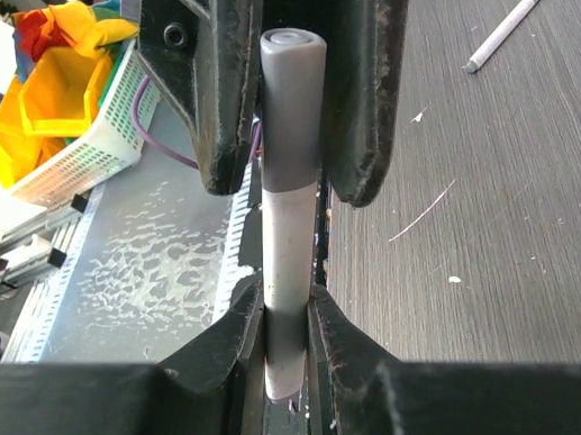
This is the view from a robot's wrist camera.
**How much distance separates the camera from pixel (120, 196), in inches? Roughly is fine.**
That's 29 inches.

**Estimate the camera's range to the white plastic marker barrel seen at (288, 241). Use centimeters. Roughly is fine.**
Roughly 11 centimeters.

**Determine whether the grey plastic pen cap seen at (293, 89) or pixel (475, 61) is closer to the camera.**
Going with the grey plastic pen cap seen at (293, 89).

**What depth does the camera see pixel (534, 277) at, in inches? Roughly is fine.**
12 inches from the camera.

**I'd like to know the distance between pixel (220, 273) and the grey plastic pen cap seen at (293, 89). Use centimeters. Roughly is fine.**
Approximately 43 centimeters.

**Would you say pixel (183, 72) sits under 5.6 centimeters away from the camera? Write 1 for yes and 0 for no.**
0

